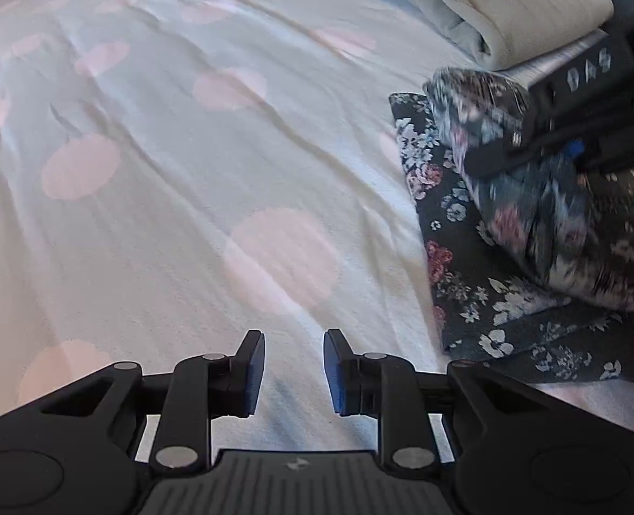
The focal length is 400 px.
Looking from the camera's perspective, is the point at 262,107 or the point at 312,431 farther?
the point at 262,107

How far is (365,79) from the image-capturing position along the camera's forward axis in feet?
1.105

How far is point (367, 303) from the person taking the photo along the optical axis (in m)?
0.218

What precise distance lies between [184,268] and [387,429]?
0.176 m

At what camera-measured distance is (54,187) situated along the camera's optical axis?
243mm

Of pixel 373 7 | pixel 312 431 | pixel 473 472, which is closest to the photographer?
pixel 473 472

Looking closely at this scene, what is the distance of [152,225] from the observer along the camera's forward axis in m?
0.233

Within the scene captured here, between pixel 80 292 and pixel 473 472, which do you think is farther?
pixel 80 292

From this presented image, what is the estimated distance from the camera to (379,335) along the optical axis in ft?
0.684

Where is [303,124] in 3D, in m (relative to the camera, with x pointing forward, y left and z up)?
(0.296, 0.010, 0.103)

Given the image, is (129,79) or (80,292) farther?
(129,79)

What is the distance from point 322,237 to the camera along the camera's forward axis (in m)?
0.239

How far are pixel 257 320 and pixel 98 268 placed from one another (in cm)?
10.2

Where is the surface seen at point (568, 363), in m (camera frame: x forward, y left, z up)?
(0.188, -0.143, -0.061)

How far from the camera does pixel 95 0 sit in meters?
0.453

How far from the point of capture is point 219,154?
271 millimetres

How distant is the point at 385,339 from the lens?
8.16 inches

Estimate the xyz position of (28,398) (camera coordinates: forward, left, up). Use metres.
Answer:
(0.165, 0.154, -0.079)

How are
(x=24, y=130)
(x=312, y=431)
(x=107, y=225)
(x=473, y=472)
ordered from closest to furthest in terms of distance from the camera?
(x=473, y=472) → (x=312, y=431) → (x=107, y=225) → (x=24, y=130)

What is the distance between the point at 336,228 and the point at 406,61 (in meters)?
0.230

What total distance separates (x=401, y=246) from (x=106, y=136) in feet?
0.782

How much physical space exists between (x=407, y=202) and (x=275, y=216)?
8.9 cm

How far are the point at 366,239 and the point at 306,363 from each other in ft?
0.281
